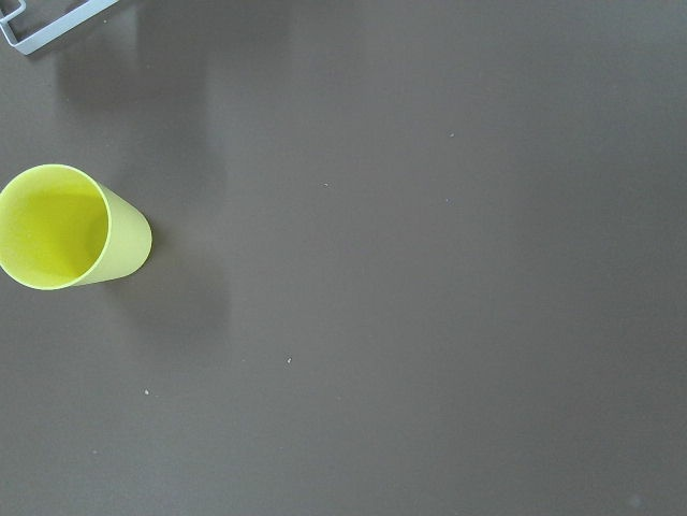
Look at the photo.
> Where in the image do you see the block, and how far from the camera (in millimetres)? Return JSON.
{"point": null, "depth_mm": null}
